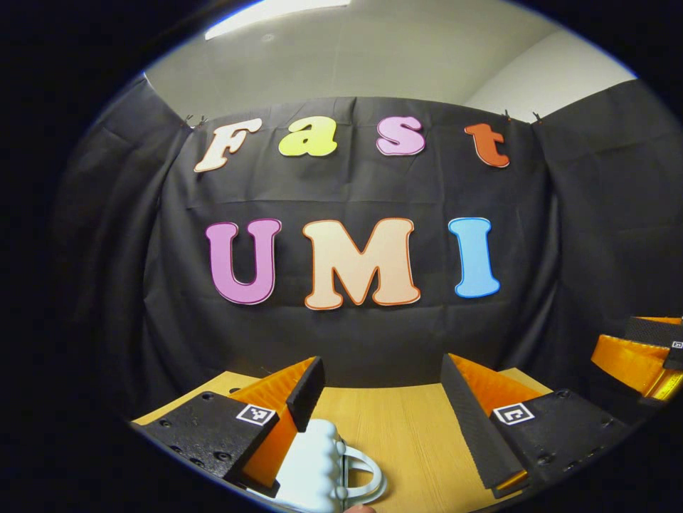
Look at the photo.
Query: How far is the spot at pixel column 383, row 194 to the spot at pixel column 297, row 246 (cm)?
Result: 32.6 cm
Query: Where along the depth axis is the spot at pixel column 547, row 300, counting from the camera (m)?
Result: About 0.576 m from the camera.
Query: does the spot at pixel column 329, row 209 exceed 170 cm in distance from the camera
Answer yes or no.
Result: No.
